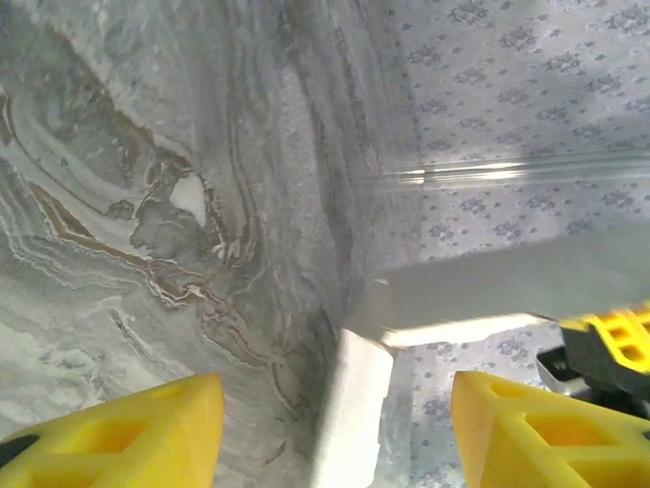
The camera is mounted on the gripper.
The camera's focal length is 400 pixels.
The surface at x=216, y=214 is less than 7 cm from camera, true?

no

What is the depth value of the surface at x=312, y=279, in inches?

Estimated at 10.6 in.

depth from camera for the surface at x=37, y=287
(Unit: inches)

Maybe 4.0 in.

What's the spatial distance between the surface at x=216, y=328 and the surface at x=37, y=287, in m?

approx 0.078 m

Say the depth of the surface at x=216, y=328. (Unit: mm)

It's 171 mm away.

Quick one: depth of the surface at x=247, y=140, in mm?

196 mm or so.

